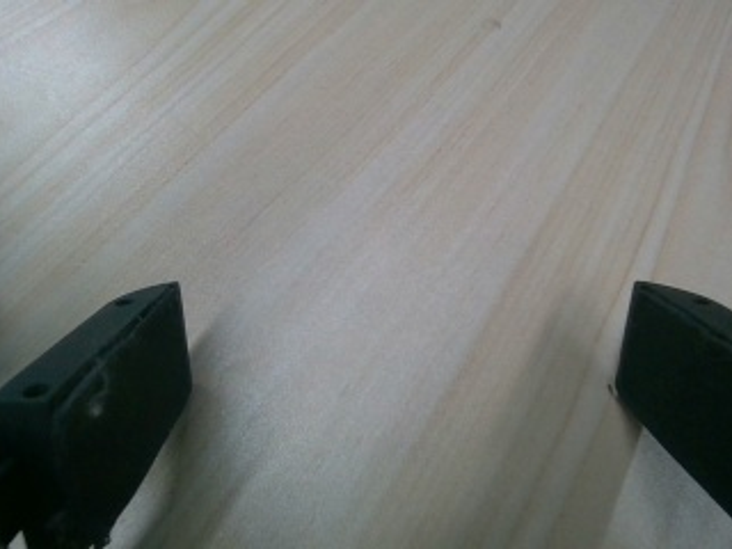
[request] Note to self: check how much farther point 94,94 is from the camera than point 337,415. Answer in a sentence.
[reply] Along the viewing axis, point 94,94 lies beyond point 337,415 by 0.039 m.
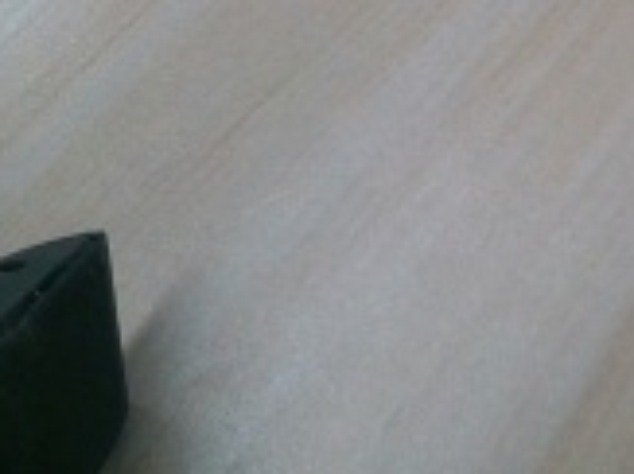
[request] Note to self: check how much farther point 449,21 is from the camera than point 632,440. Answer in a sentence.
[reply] Along the viewing axis, point 449,21 lies beyond point 632,440 by 0.030 m.
